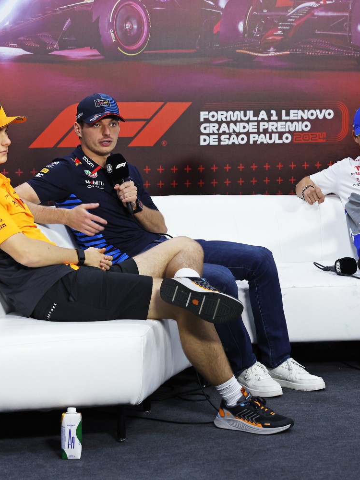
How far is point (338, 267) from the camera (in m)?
3.22
